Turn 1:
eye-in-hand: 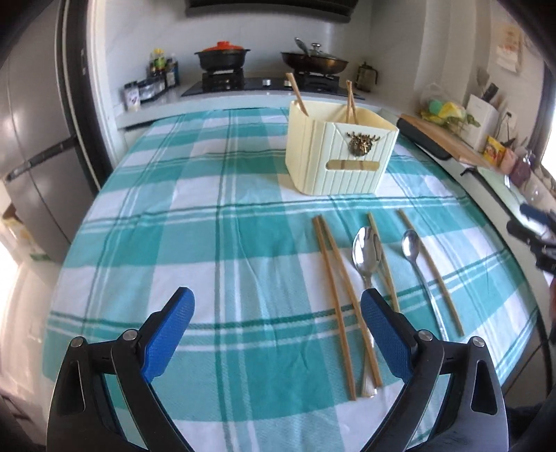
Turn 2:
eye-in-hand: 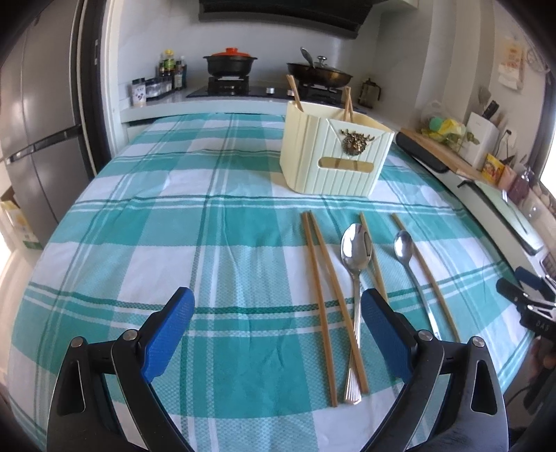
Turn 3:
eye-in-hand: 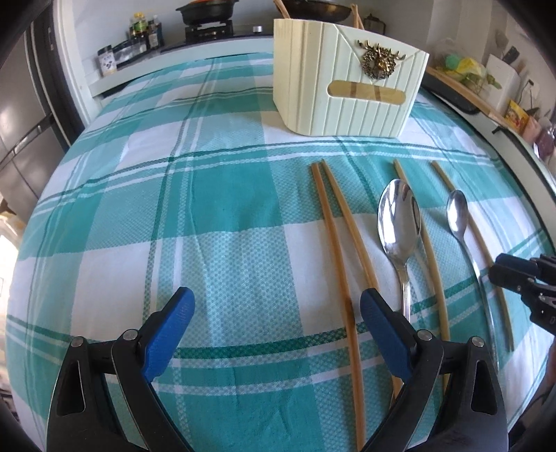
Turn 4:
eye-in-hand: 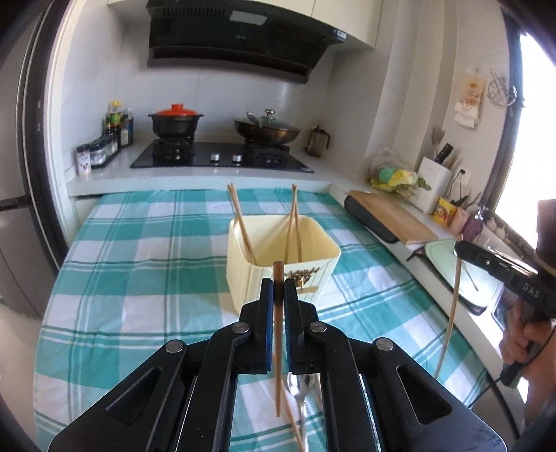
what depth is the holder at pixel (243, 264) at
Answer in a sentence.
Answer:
In camera coordinates, the holder at pixel (243, 264) has a depth of 0.283 meters.
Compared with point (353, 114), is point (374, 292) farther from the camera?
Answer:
No
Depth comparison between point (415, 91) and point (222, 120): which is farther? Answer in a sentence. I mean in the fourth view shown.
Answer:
Between point (415, 91) and point (222, 120), the one lying at greater depth is point (222, 120).
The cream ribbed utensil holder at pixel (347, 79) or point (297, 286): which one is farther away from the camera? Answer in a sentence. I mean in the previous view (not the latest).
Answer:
Between the cream ribbed utensil holder at pixel (347, 79) and point (297, 286), the greater distance from the camera belongs to the cream ribbed utensil holder at pixel (347, 79).
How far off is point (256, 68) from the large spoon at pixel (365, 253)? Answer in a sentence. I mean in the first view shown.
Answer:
The estimated distance from point (256, 68) to the large spoon at pixel (365, 253) is 1.211 meters.
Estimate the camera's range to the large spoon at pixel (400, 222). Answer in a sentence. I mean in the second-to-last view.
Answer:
The distance from the camera to the large spoon at pixel (400, 222) comes out to 0.133 meters.
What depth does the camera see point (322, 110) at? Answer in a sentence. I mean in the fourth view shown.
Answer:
The image puts point (322, 110) at a depth of 1.204 meters.
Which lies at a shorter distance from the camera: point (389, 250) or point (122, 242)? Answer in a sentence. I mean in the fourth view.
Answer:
Between point (389, 250) and point (122, 242), the lens is nearest to point (122, 242).
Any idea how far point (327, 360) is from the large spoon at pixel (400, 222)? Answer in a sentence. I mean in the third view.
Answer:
The large spoon at pixel (400, 222) lies at a distance from point (327, 360) of about 0.103 meters.
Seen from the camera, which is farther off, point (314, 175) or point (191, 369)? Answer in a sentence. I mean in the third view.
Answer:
Depth comparison of point (314, 175) and point (191, 369): the farther is point (314, 175).
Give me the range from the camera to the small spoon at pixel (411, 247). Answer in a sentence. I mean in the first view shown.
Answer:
The camera sees the small spoon at pixel (411, 247) at a depth of 0.254 meters.
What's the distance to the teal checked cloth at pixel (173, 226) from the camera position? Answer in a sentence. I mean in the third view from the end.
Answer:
Measured from the camera, the teal checked cloth at pixel (173, 226) is 0.245 meters away.
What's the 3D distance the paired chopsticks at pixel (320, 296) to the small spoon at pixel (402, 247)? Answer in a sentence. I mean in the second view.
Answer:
The paired chopsticks at pixel (320, 296) and the small spoon at pixel (402, 247) sit about 0.140 meters from each other.
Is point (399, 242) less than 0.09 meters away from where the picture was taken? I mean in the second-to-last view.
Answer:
No
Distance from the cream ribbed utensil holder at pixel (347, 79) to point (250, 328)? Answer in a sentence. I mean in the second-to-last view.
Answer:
The distance separating point (250, 328) and the cream ribbed utensil holder at pixel (347, 79) is roughly 0.216 meters.
